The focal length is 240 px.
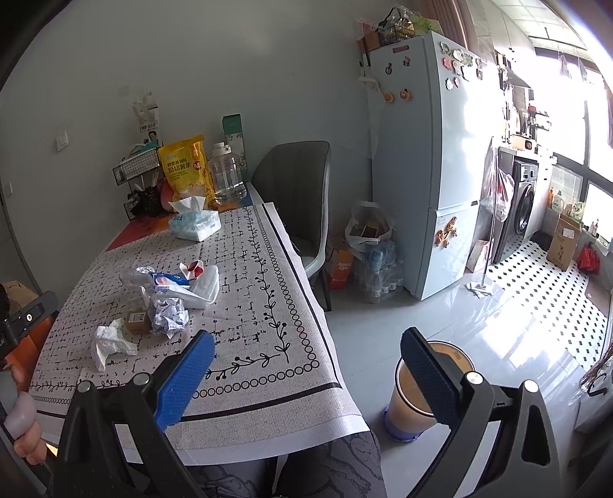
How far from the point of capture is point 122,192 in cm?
92.9

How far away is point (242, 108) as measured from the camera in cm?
96.8

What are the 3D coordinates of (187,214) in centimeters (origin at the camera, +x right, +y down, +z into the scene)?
(-32.4, -13.2, 57.5)

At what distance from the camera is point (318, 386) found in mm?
233

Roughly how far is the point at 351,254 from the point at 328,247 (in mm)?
155

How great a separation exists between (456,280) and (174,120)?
191.3cm

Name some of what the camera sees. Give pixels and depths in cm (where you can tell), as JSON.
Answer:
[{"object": "floor", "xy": [361, 325], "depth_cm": 119.6}, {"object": "fridge", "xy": [425, 153], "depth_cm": 88.9}, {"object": "grey chair", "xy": [299, 199], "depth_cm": 104.7}, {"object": "tan trash bin", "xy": [418, 398]}]

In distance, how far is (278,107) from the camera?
40.02 inches

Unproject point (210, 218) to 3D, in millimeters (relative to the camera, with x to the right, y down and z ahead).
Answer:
(-253, -119, 582)

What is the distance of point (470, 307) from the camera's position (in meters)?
1.163

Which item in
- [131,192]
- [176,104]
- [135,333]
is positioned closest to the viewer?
[135,333]

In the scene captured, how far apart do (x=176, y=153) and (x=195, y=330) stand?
2.488 feet

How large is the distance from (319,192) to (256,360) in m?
0.752

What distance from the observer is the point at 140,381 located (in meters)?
0.061

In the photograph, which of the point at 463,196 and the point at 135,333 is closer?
the point at 135,333

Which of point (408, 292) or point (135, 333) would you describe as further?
point (408, 292)

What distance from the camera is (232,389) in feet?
0.771

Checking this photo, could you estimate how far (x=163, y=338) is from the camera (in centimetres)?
30.3
